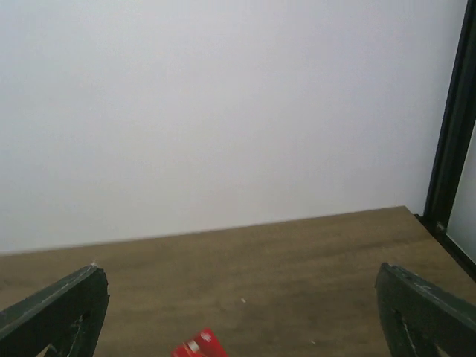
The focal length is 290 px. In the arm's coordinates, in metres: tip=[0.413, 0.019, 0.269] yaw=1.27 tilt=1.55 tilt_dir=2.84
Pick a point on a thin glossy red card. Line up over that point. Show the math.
Thin glossy red card: at (204, 345)
Going straight down, the gripper lands: below the image
Error right in the image ≈ -0.080 m
Error up in the image ≈ 0.153 m
Image right, in the arm's axes = (cos(yaw), sin(yaw)) = (cos(1.27), sin(1.27)) = (0.296, 0.955)
Image up, in the arm's axes = (-sin(yaw), cos(yaw)) = (-0.955, 0.296)
Move = error right * image right + error up * image up = -0.080 * (0.296, 0.955) + 0.153 * (-0.955, 0.296) = (-0.170, -0.031) m
New position = tip + move = (0.413, 0.019) + (-0.170, -0.031) = (0.243, -0.012) m
Distance to move = sqrt((-0.170)^2 + (-0.031)^2) = 0.173 m
Already lined up (within 0.02 m)? 0.173 >= 0.02, so no
